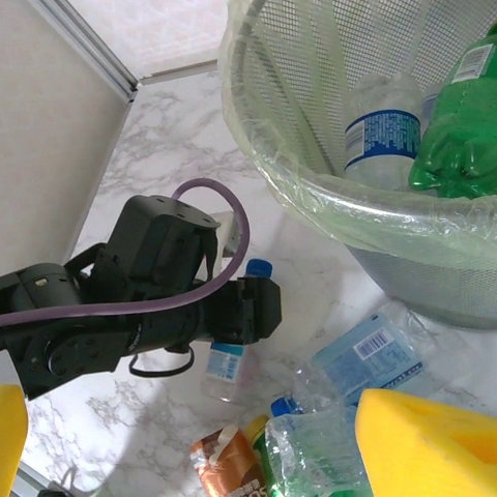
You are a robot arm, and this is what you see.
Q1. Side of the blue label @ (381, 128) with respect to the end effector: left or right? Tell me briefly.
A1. The answer is right.

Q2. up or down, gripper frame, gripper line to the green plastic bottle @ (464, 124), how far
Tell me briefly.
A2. Go 3.6 centimeters up.

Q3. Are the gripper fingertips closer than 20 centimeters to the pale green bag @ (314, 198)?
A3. yes

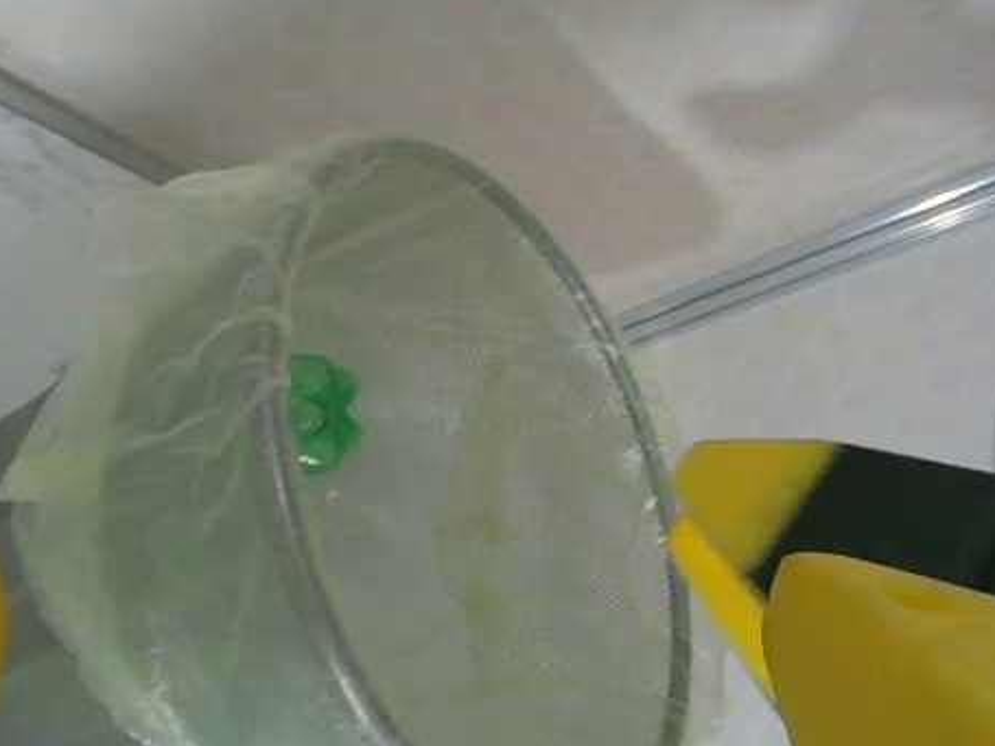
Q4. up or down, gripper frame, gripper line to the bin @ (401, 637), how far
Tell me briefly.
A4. Go 29.7 centimeters down.

